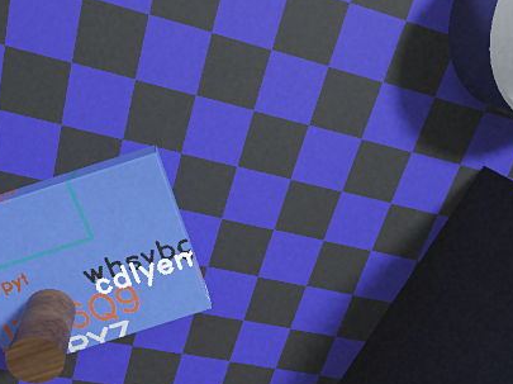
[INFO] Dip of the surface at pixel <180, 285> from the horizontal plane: 0 deg
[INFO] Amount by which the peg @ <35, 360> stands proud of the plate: 1.0 in
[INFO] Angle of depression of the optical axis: 68 deg
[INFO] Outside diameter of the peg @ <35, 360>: 0.6 in
